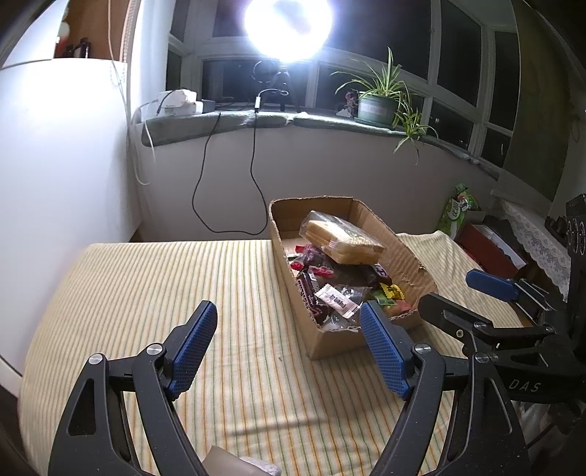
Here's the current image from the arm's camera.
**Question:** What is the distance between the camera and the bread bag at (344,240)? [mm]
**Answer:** Estimated at 271 mm.

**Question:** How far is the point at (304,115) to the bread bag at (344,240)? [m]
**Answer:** It comes to 0.475 m.

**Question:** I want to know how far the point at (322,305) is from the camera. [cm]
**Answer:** Close to 23.5 cm.

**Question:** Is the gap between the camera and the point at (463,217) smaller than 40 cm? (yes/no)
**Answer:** No

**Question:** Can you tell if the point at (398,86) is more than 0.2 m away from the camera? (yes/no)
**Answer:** Yes

